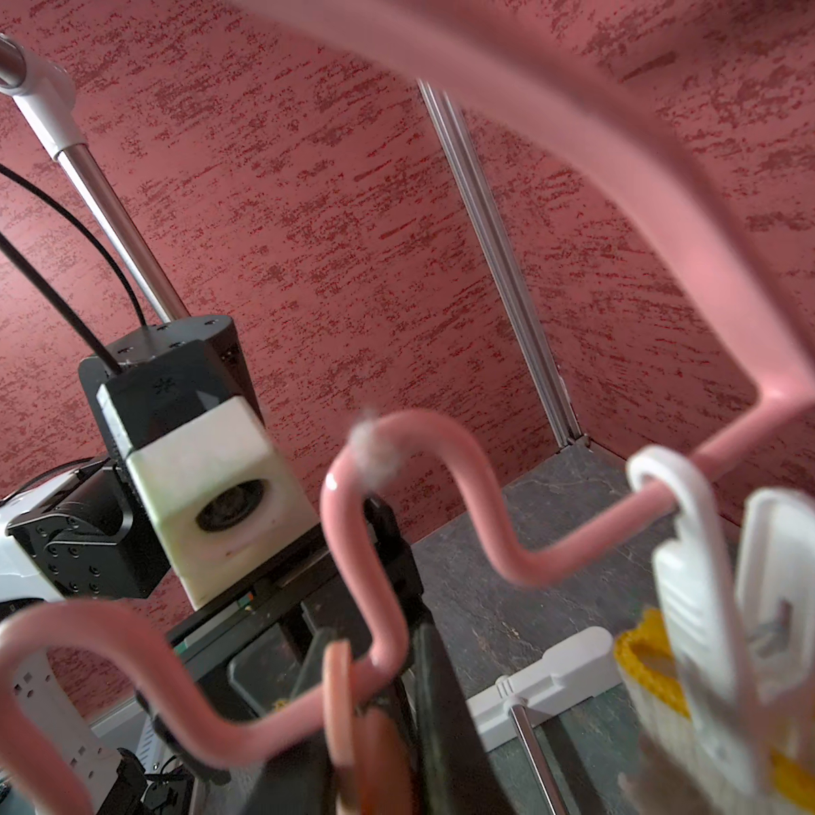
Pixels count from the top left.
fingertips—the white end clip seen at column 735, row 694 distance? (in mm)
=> 63 mm away.
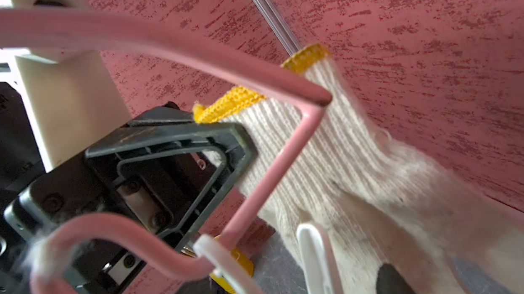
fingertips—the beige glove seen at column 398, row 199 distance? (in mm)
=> 48 mm away.
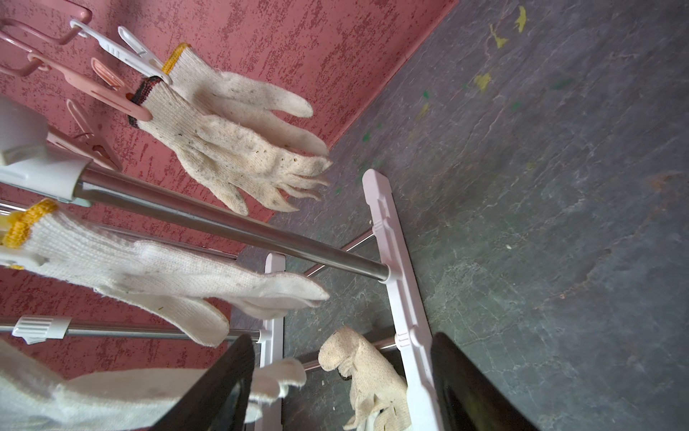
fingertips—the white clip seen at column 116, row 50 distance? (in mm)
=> 340 mm away.
